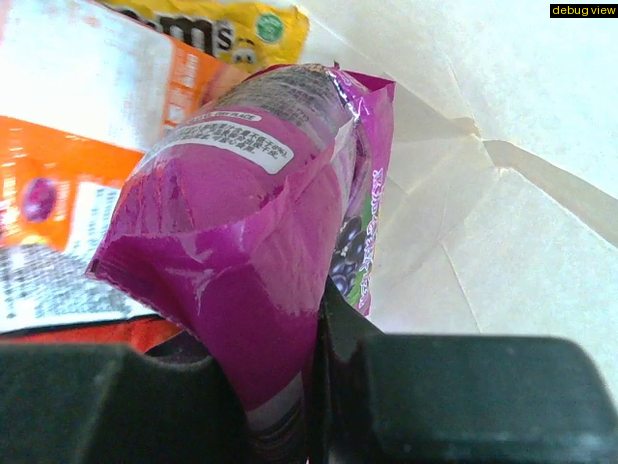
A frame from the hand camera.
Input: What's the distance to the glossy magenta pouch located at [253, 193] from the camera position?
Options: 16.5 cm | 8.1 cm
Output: 8.1 cm
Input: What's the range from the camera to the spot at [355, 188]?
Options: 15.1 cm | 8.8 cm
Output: 15.1 cm
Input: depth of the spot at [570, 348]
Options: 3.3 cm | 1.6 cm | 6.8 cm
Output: 3.3 cm
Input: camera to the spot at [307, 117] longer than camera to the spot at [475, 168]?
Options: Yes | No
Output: No
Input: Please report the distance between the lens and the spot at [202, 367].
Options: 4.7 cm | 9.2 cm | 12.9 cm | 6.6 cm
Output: 6.6 cm
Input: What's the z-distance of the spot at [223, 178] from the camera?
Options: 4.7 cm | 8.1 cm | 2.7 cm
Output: 8.1 cm
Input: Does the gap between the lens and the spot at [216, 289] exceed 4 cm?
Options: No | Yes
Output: Yes
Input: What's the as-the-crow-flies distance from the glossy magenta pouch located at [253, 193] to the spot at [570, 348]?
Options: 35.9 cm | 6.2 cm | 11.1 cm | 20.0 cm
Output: 6.2 cm
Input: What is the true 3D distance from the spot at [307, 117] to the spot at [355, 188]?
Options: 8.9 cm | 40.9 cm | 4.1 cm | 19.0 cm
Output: 4.1 cm
